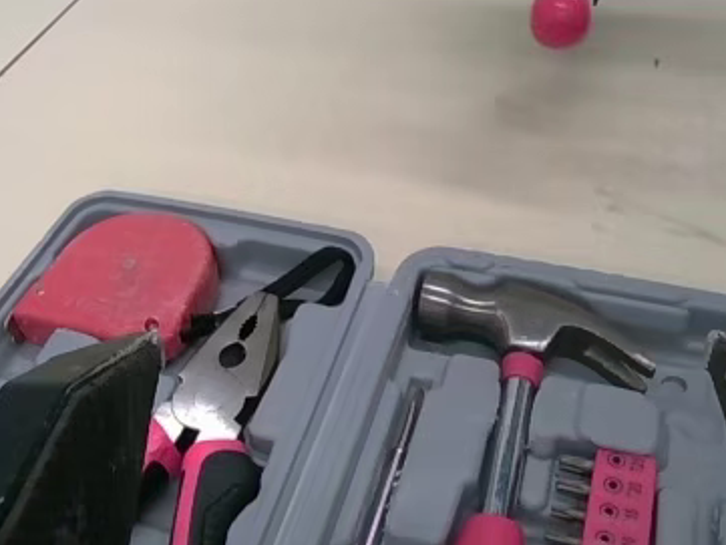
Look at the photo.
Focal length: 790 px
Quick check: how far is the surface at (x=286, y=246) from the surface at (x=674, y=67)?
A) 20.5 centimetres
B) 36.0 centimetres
A) 20.5 centimetres
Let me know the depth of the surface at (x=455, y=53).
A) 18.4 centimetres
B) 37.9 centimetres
B) 37.9 centimetres
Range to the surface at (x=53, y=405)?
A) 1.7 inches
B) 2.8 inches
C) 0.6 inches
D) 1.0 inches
B) 2.8 inches
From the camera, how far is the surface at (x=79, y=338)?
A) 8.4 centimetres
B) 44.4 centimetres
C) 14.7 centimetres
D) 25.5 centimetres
D) 25.5 centimetres
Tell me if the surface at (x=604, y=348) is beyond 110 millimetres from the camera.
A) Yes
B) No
A) Yes
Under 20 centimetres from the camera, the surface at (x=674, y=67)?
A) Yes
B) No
B) No
